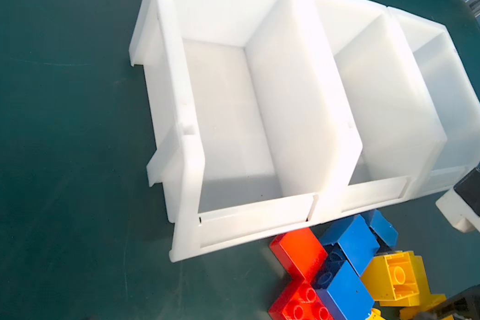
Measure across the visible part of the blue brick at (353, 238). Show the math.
Physical size: about 3.5 cm
Edges: (342, 255), (365, 222)
Size in pixels = sqrt((365 - 342)^2 + (255 - 222)^2) = 40 px
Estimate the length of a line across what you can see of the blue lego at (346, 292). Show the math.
Physical size: about 3.4 cm
Edges: (325, 306), (362, 282)
Size in pixels = sqrt((362 - 325)^2 + (306 - 282)^2) = 44 px
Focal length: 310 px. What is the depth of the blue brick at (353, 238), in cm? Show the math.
Depth = focal length * physical size / size in pixels = 310 * 3.5 / 40 = 27.1 cm
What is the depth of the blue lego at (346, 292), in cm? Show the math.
Depth = focal length * physical size / size in pixels = 310 * 3.4 / 44 = 24.0 cm
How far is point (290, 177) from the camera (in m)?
0.253
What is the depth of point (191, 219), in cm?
16.6
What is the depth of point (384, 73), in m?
0.309
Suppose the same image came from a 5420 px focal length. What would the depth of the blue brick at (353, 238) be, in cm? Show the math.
Depth = focal length * physical size / size in pixels = 5420 * 3.5 / 40 = 474.2 cm
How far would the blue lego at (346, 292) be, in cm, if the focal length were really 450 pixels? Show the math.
Depth = focal length * physical size / size in pixels = 450 * 3.4 / 44 = 34.8 cm
